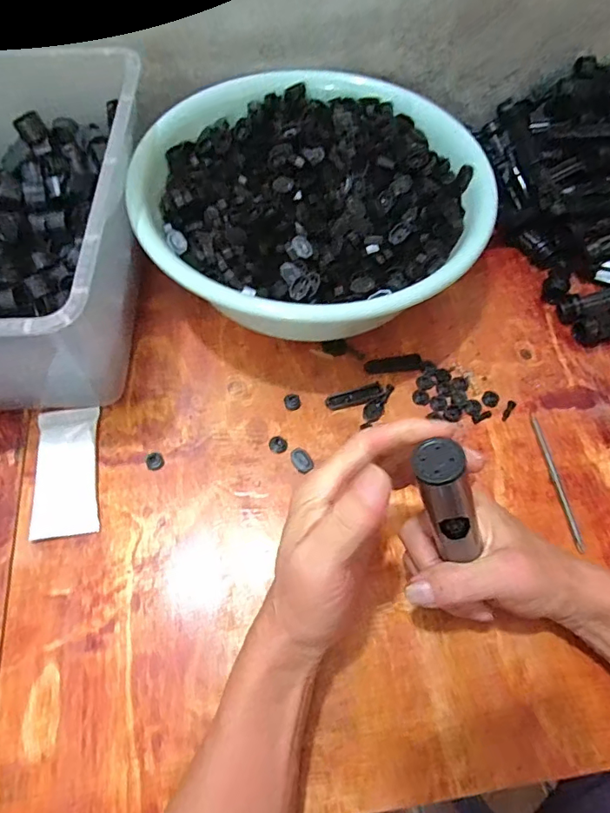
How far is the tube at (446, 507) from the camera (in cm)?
25.8
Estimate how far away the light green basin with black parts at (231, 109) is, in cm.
45.6
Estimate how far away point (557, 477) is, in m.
0.391
